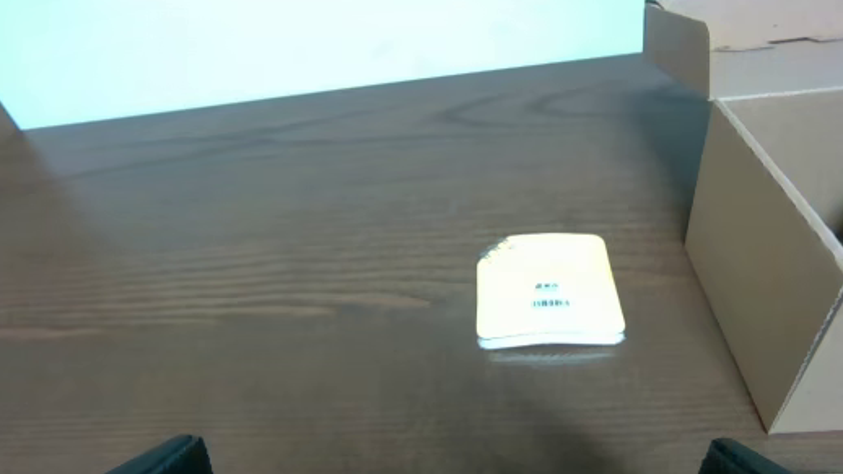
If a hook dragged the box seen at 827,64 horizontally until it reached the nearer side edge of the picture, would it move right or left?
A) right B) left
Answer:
A) right
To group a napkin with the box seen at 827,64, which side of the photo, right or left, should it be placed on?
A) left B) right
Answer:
B) right
